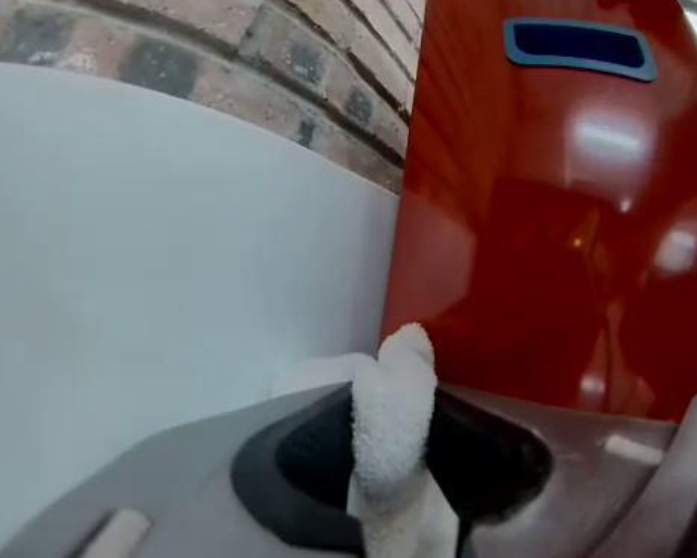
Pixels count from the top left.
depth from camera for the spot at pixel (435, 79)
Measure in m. Around 0.10 m
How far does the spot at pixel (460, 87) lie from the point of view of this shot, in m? Around 0.09 m
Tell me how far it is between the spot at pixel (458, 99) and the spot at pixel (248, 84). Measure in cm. Around 13 cm
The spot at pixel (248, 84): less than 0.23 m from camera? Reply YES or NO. YES
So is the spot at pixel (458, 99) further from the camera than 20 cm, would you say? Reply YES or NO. NO
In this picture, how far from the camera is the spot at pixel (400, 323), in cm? Around 12 cm
